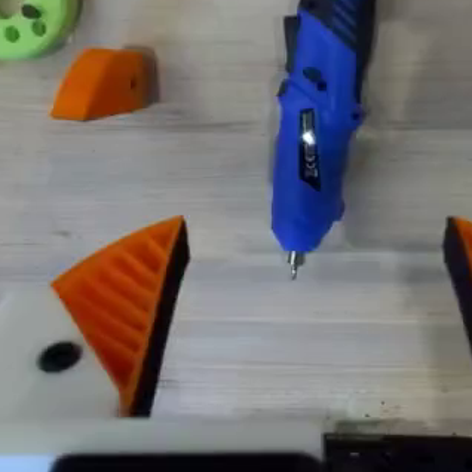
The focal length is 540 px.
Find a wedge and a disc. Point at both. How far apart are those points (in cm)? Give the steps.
Wedge: pixel (104, 83), depth ≈ 31.0 cm
Disc: pixel (9, 2), depth ≈ 36.5 cm
Gap across the image ≈ 10.9 cm
Depth gap = 36.5 - 31.0 = 5.5 cm
Distance = √(gap across the image² + depth gap²) = √(10.9² + 5.5²) = 12.2 cm
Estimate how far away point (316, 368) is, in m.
0.426
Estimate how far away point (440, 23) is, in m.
0.352
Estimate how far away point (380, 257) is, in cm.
39.8
